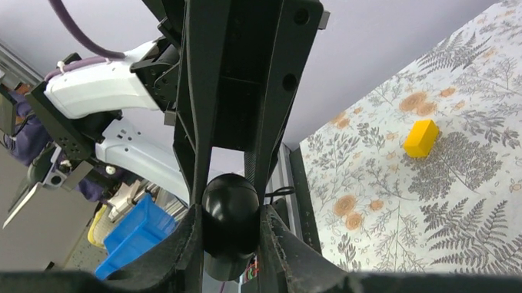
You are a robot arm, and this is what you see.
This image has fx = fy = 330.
- I want to know how far the yellow block @ [424, 131] is from the floral cloth @ [450, 212].
- about 13.0 centimetres
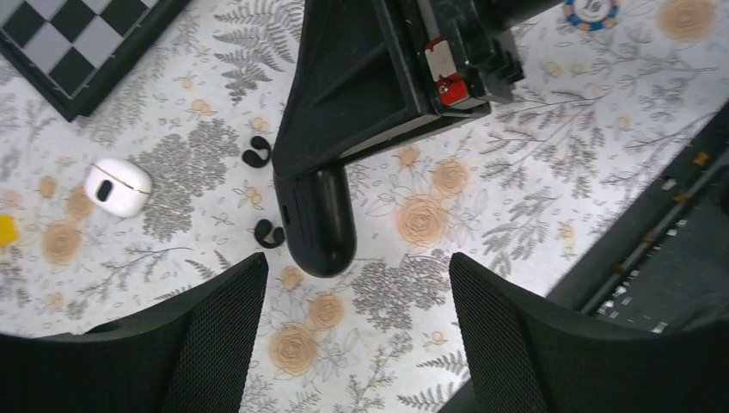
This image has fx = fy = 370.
- I want to know how far the floral cloth @ [507, 189] is from the white charging case @ [117, 187].
- about 32.0 centimetres
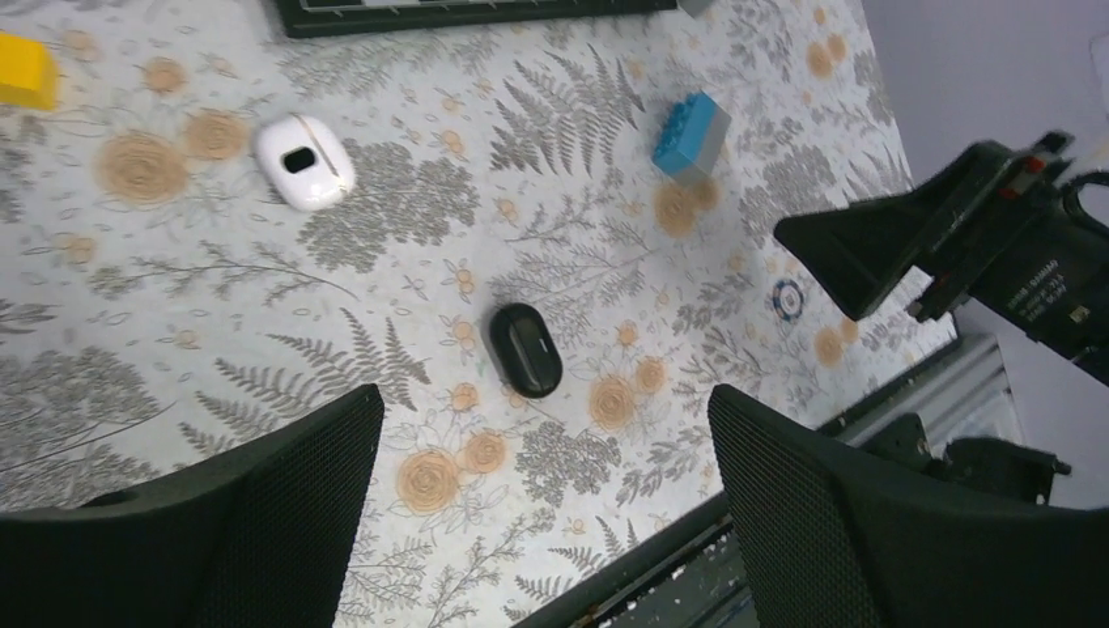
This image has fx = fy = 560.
- I want to know how far the yellow block @ [29, 71] is from the charging case @ [298, 147].
- about 11.7 centimetres
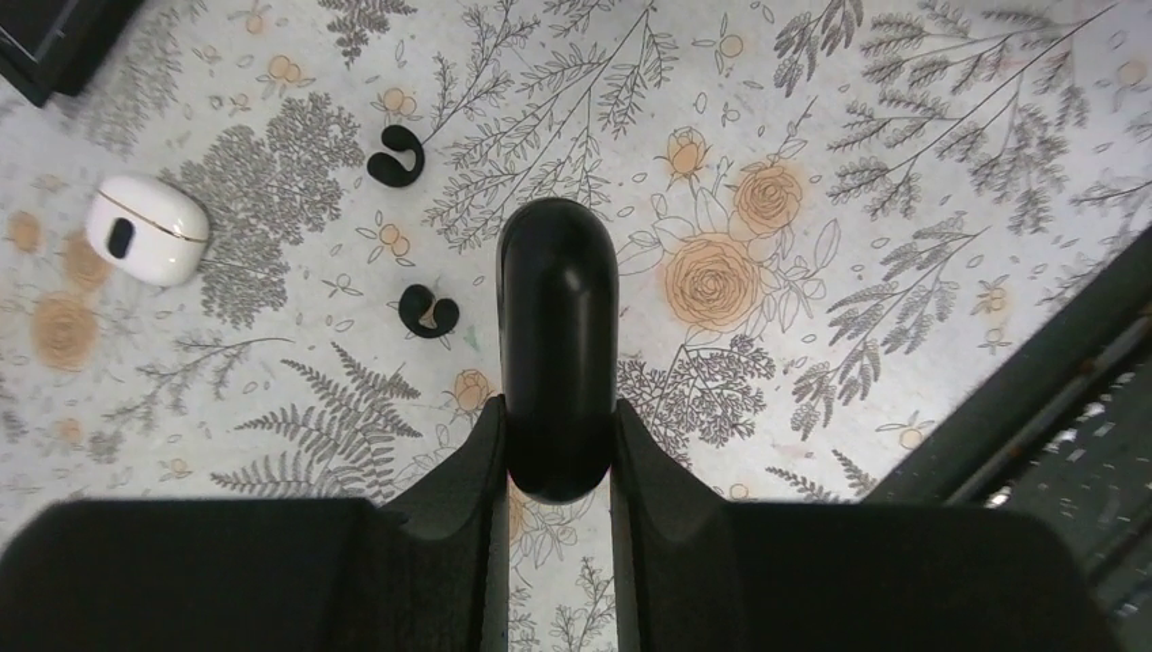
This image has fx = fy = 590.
- I want to know how far the floral cloth @ [857, 166] is from the white charging case @ [146, 220].
- about 31.0 centimetres
